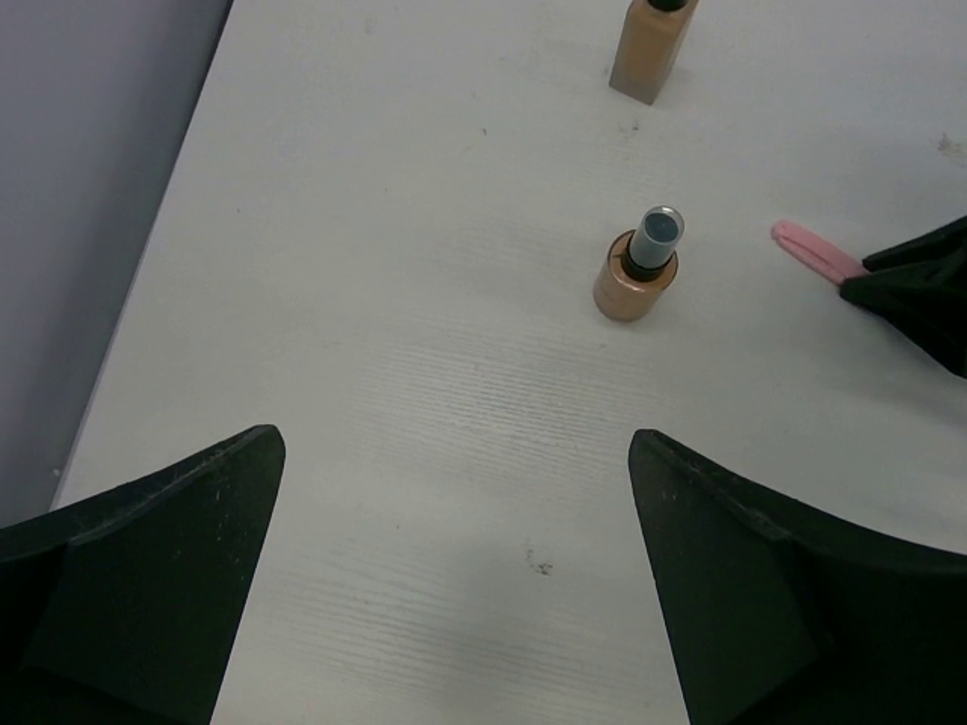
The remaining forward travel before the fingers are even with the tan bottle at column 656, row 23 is 10.3 inches.
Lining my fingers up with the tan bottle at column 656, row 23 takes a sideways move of 3.9 inches to the right.
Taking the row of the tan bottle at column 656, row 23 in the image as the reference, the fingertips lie below it.
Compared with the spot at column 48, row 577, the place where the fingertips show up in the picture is higher.
